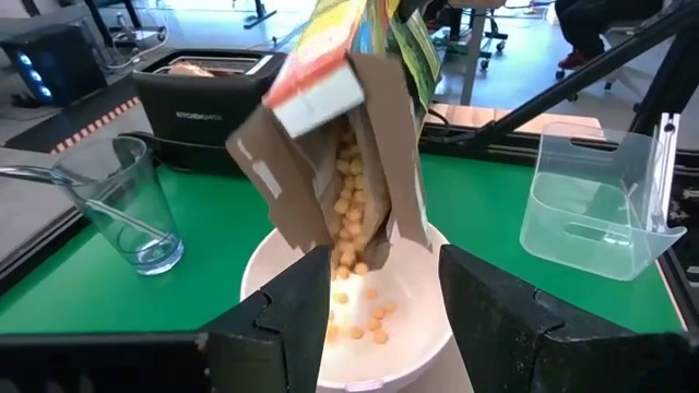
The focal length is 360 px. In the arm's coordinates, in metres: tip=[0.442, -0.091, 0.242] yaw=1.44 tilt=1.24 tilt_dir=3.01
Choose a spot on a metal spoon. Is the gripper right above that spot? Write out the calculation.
Metal spoon: pixel (31, 173)
Going straight down, the gripper lands: below the image
Gap right in the image ≈ -0.291 m
Gap up in the image ≈ 0.178 m
Image right, in the arm's axes = (cos(yaw), sin(yaw)) = (cos(1.44), sin(1.44)) = (0.130, 0.991)
Image up, in the arm's axes = (-sin(yaw), cos(yaw)) = (-0.991, 0.130)
Move = gap right × image right + gap up × image up = -0.291 × (0.130, 0.991) + 0.178 × (-0.991, 0.130) = (-0.214, -0.265) m
New position = tip + move = (0.442, -0.091) + (-0.214, -0.265) = (0.228, -0.356) m
Length of the move = √((-0.214)² + (-0.265)²) = 0.341 m
Lined up (within 0.02 m)? 0.341 ≥ 0.02, so no
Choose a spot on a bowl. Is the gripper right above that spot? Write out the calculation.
Bowl: pixel (360, 326)
Going straight down, the gripper lands: below the image
Gap right in the image ≈ -0.007 m
Gap up in the image ≈ 0.102 m
Image right, in the arm's axes = (cos(yaw), sin(yaw)) = (cos(1.44), sin(1.44)) = (0.130, 0.991)
Image up, in the arm's axes = (-sin(yaw), cos(yaw)) = (-0.991, 0.130)
Move = gap right × image right + gap up × image up = -0.007 × (0.130, 0.991) + 0.102 × (-0.991, 0.130) = (-0.102, 0.006) m
New position = tip + move = (0.442, -0.091) + (-0.102, 0.006) = (0.340, -0.085) m
Length of the move = √((-0.102)² + 0.006²) = 0.102 m
Lined up (within 0.02 m)? 0.102 ≥ 0.02, so no
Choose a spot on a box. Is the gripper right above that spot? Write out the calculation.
Box: pixel (340, 98)
Going straight down, the gripper lands: below the image
Gap right in the image ≈ -0.015 m
Gap up in the image ≈ 0.087 m
Image right, in the arm's axes = (cos(yaw), sin(yaw)) = (cos(1.44), sin(1.44)) = (0.130, 0.991)
Image up, in the arm's axes = (-sin(yaw), cos(yaw)) = (-0.991, 0.130)
Move = gap right × image right + gap up × image up = -0.015 × (0.130, 0.991) + 0.087 × (-0.991, 0.130) = (-0.088, -0.004) m
New position = tip + move = (0.442, -0.091) + (-0.088, -0.004) = (0.354, -0.095) m
Length of the move = √((-0.088)² + (-0.004)²) = 0.088 m
Lined up (within 0.02 m)? 0.088 ≥ 0.02, so no
